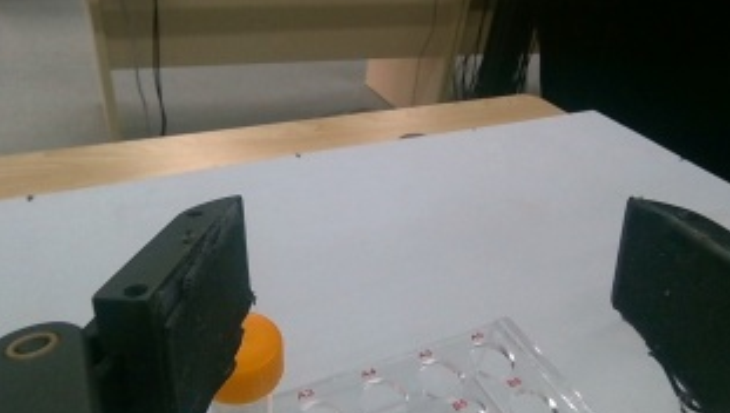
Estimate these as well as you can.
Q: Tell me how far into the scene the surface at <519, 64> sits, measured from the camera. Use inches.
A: 61.9
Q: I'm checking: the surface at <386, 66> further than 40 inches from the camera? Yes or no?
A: Yes.
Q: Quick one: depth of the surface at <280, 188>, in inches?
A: 15.9
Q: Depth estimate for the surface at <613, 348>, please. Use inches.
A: 11.9
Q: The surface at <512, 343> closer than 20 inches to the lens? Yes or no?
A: Yes.
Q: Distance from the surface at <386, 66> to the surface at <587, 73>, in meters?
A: 1.046
